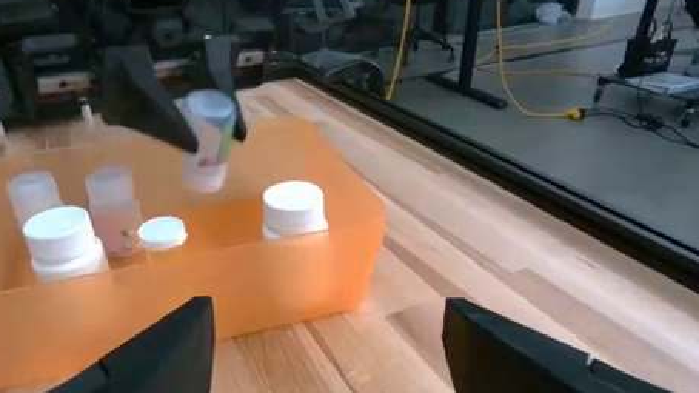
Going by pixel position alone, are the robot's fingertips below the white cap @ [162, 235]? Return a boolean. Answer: True.
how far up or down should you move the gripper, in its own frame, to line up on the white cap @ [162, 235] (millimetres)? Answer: Down 43 millimetres.
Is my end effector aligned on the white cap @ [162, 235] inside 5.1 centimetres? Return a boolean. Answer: False
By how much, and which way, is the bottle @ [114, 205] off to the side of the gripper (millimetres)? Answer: Left 133 millimetres.
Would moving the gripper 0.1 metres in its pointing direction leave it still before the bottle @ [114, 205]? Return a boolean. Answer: True
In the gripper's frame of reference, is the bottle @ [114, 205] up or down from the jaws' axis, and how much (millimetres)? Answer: Down 50 millimetres.
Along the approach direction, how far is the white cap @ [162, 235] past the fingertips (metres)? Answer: About 0.162 metres.
